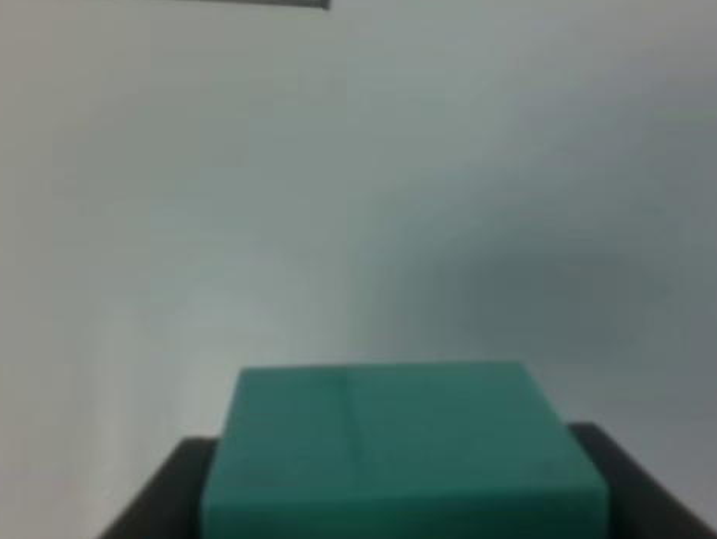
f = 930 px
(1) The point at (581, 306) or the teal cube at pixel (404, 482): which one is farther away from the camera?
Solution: the point at (581, 306)
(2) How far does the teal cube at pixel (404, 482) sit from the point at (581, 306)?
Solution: about 6.5 in
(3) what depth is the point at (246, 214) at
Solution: about 10.6 in
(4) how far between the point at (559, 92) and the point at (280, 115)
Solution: about 3.1 in
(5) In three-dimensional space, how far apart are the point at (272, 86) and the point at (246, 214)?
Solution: about 1.5 in
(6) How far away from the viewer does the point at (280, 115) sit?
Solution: about 10.6 in
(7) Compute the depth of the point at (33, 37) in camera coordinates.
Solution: about 10.8 in
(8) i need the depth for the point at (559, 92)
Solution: about 10.4 in
